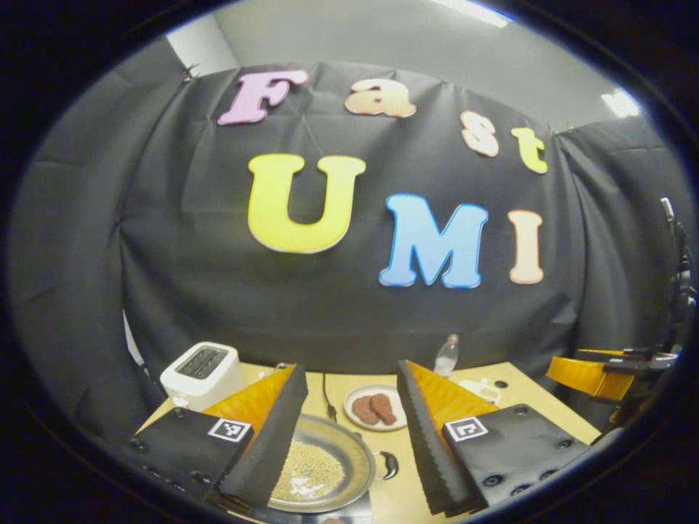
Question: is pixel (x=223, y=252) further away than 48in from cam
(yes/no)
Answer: no

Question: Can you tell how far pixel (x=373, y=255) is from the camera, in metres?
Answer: That's 0.652m.

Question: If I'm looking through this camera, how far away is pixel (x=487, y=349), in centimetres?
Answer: Roughly 73.2cm from the viewpoint.

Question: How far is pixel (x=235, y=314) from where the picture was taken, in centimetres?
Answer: 64.2cm from the camera.

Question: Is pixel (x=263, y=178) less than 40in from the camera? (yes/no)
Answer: yes

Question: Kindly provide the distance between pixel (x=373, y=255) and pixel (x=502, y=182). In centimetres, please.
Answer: About 57.5cm, straight-line.

